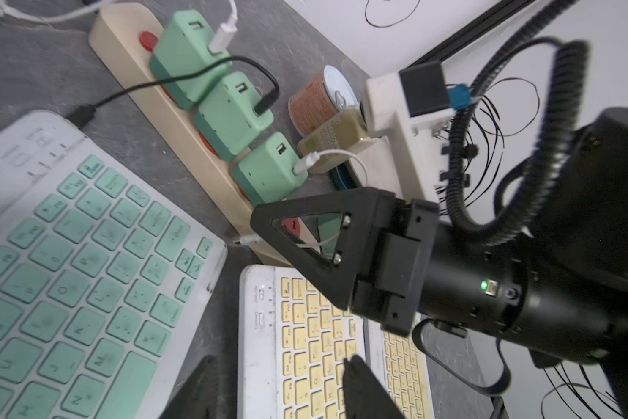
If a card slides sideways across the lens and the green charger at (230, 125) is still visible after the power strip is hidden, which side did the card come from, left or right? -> left
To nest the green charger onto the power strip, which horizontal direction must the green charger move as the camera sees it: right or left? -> left
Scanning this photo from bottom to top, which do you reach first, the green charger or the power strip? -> the green charger
